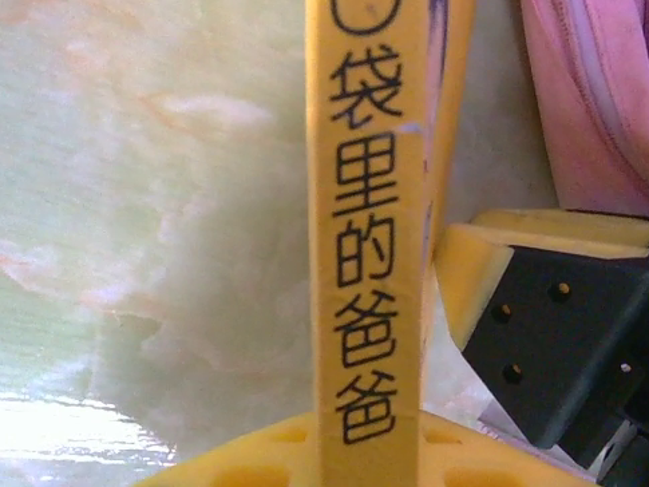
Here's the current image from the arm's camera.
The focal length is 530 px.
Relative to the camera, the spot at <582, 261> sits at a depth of 125 millimetres.
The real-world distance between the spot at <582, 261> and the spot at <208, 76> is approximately 107 millimetres.
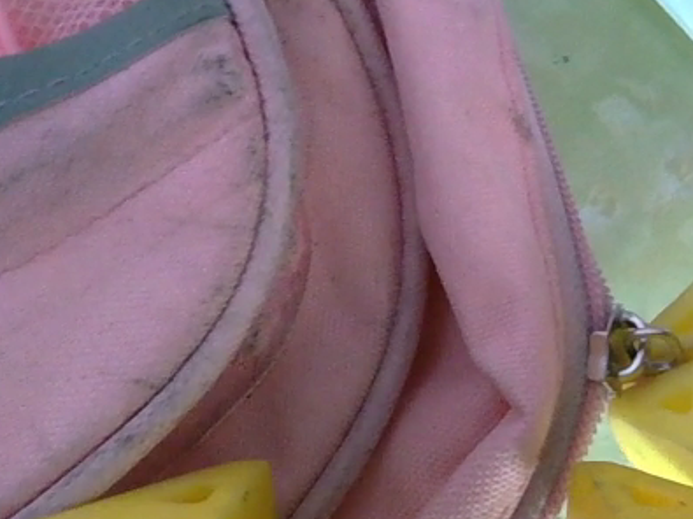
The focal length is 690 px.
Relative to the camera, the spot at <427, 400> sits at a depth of 103 millimetres.
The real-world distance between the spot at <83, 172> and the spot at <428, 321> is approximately 55 millimetres.
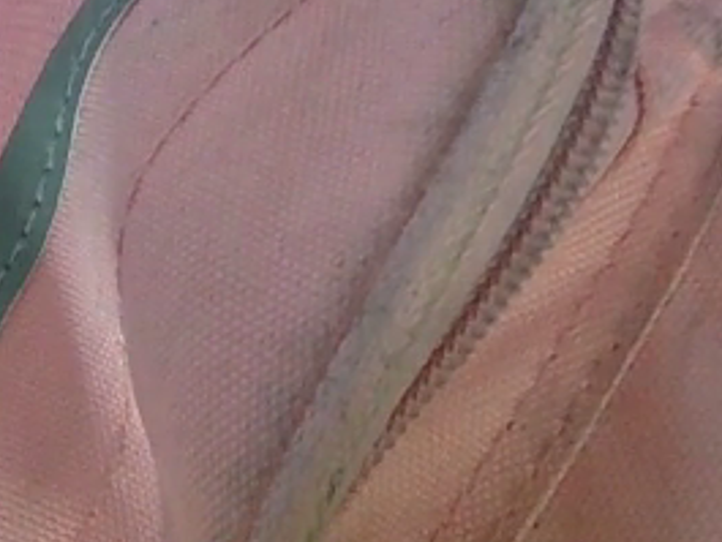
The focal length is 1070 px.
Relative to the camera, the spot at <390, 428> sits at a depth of 87 millimetres.
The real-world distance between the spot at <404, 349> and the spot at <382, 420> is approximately 6 millimetres.
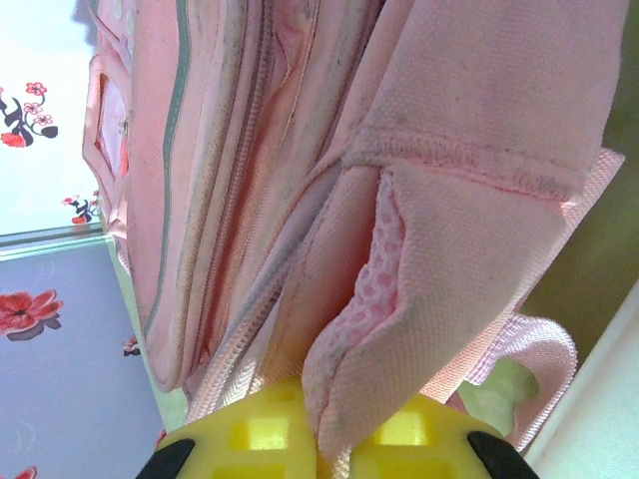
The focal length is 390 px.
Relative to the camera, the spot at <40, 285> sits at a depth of 671 millimetres.
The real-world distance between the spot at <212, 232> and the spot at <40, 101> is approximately 466 millimetres.
